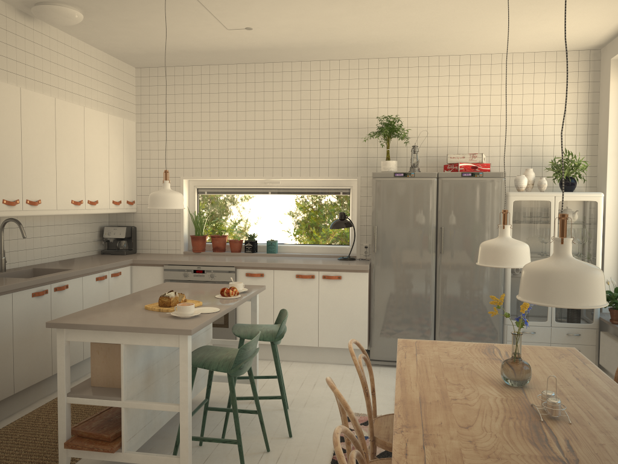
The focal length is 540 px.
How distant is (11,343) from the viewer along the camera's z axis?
142 inches

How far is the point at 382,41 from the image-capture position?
15.4 feet

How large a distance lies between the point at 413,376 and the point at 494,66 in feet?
12.3

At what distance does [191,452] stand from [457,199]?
9.99 ft

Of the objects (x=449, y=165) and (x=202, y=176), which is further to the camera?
(x=202, y=176)

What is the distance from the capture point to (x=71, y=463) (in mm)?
3026

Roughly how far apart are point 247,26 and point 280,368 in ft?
8.81

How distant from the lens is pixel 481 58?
506 centimetres

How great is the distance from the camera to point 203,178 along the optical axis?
560 centimetres

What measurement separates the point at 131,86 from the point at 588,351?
5.06 metres

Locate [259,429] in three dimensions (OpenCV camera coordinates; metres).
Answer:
(-0.32, 1.32, 3.51)

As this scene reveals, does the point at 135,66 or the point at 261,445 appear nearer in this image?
the point at 261,445

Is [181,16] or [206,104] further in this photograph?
[206,104]

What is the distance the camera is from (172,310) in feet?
9.87

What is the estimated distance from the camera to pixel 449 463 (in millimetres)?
1502

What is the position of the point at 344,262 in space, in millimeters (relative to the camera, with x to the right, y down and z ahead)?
(329, 321, 4987)

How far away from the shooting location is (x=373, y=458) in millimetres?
2453

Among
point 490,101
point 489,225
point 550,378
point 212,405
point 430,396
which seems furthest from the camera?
point 490,101

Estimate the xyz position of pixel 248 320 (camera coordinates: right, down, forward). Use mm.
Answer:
(-567, 863, 5003)

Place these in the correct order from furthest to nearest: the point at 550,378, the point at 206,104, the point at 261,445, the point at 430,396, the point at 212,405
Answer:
the point at 206,104 → the point at 212,405 → the point at 261,445 → the point at 550,378 → the point at 430,396

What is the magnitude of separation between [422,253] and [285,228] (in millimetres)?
1571

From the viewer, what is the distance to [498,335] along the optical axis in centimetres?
465

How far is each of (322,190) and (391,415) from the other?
318 centimetres
